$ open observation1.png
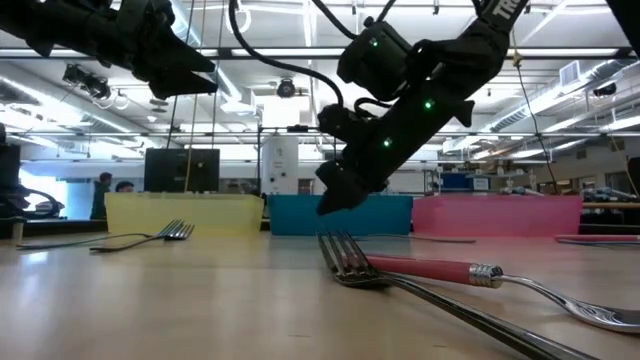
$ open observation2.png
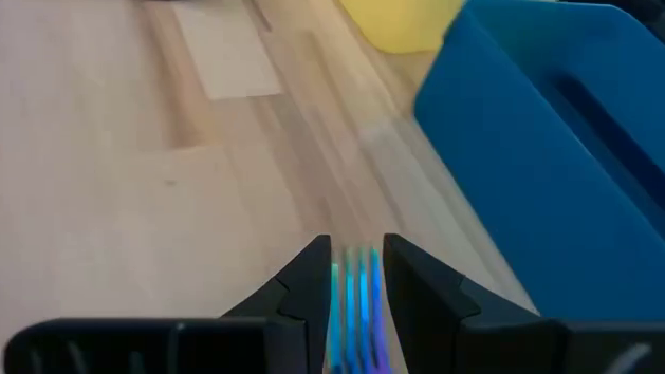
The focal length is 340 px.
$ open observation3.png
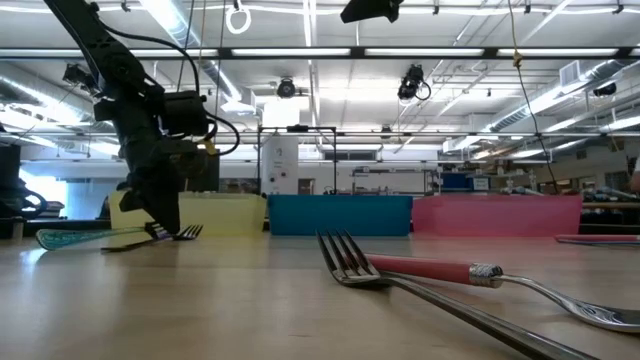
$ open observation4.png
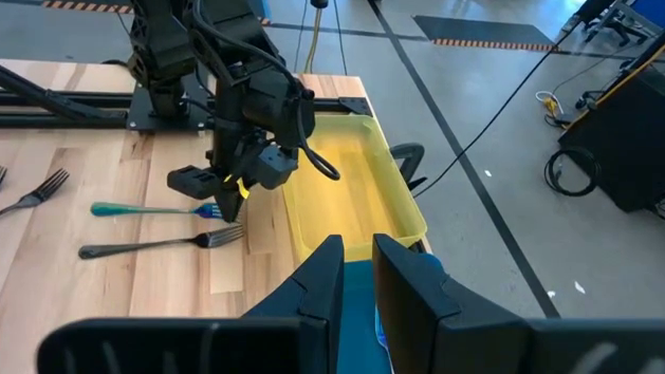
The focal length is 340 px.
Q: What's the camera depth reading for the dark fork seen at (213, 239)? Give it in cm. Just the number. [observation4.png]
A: 48.0
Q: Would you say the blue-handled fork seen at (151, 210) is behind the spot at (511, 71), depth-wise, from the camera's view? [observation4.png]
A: no
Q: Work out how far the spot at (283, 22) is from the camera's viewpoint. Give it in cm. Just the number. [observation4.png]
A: 251.5
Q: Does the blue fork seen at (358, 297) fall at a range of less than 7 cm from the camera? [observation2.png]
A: no
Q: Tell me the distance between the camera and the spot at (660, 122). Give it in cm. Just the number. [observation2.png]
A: 24.9
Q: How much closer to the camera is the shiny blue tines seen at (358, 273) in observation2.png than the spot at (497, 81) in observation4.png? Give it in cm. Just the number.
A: 246.8
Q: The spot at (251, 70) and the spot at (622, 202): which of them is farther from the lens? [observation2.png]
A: spot at (251, 70)
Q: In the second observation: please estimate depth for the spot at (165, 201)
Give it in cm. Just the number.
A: 13.6
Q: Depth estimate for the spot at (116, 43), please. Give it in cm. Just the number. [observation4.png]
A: 204.5
